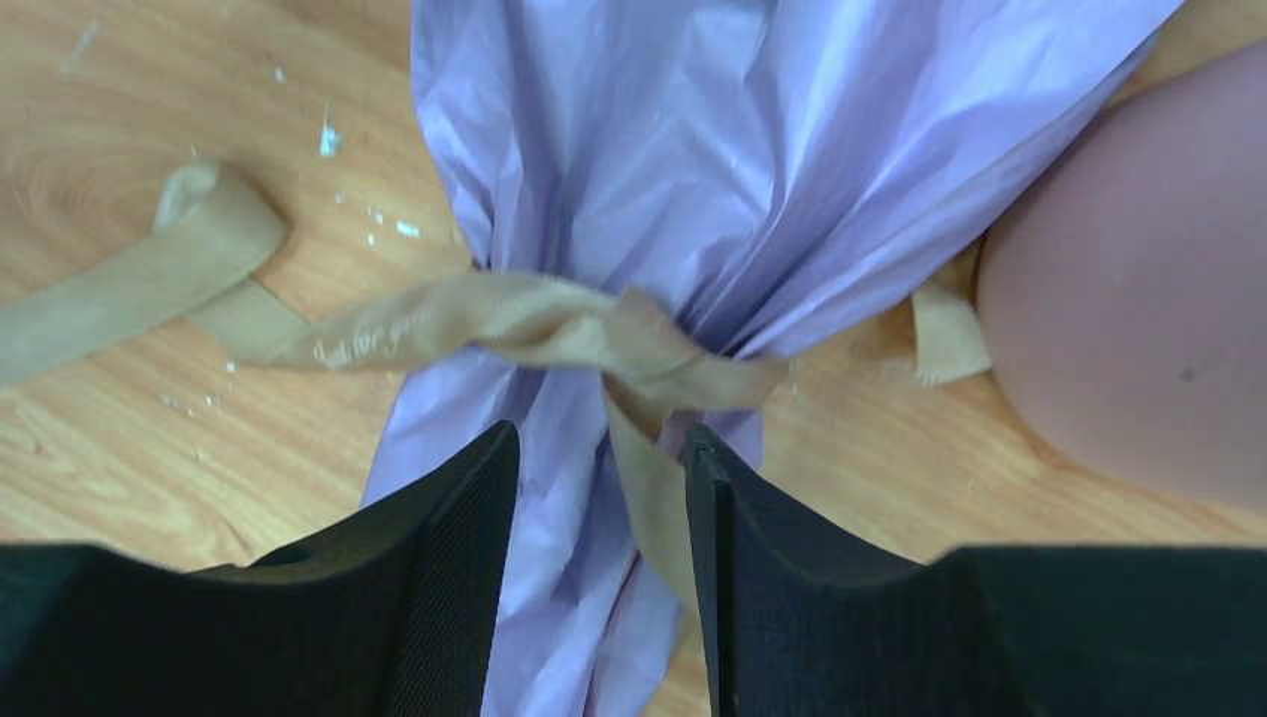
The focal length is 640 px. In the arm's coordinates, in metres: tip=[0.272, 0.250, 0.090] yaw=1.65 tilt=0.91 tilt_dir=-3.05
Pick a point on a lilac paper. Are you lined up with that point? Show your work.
Lilac paper: at (741, 156)
Spot straight below the gripper: (604, 435)
Gap right in the image ≈ 0.035 m
Gap up in the image ≈ 0.070 m
Image right, in the arm's axes = (cos(yaw), sin(yaw)) = (cos(1.65), sin(1.65)) = (-0.079, 0.997)
Image up, in the arm's axes = (-sin(yaw), cos(yaw)) = (-0.997, -0.079)
Move = gap right · image right + gap up · image up = 0.035 · (-0.079, 0.997) + 0.070 · (-0.997, -0.079) = (-0.073, 0.029) m
New position = tip + move = (0.272, 0.250) + (-0.073, 0.029) = (0.199, 0.279) m
Length of the move = √((-0.073)² + 0.029²) = 0.079 m
Lined up (within 0.02 m)? 0.079 ≥ 0.02, so no
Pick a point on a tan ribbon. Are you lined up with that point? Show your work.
Tan ribbon: at (547, 321)
Spot straight below the gripper: (604, 435)
Gap right in the image ≈ -0.014 m
Gap up in the image ≈ 0.028 m
Image right, in the arm's axes = (cos(yaw), sin(yaw)) = (cos(1.65), sin(1.65)) = (-0.079, 0.997)
Image up, in the arm's axes = (-sin(yaw), cos(yaw)) = (-0.997, -0.079)
Move = gap right · image right + gap up · image up = -0.014 · (-0.079, 0.997) + 0.028 · (-0.997, -0.079) = (-0.027, -0.016) m
New position = tip + move = (0.272, 0.250) + (-0.027, -0.016) = (0.245, 0.234) m
Length of the move = √((-0.027)² + (-0.016)²) = 0.031 m
Lined up (within 0.02 m)? 0.031 ≥ 0.02, so no
